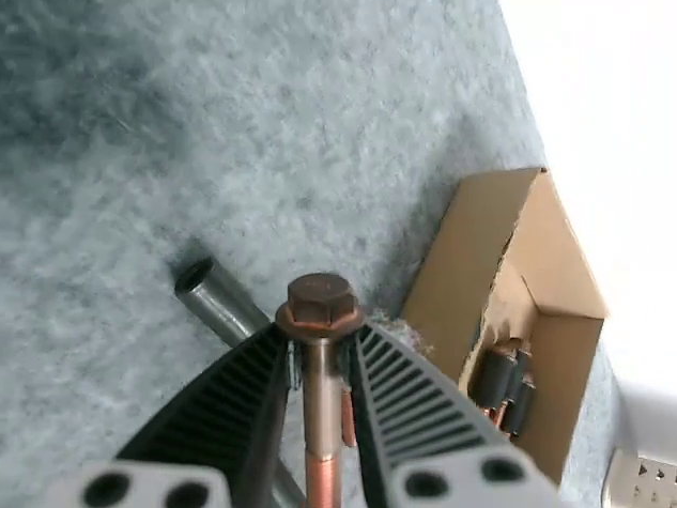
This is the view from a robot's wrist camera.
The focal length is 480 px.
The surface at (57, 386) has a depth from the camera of 14.6cm.
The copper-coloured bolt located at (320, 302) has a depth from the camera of 10.6cm.
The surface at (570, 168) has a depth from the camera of 39.9cm.
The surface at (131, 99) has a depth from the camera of 16.1cm.
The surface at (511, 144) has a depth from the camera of 35.3cm.
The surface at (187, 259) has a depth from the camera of 17.5cm.
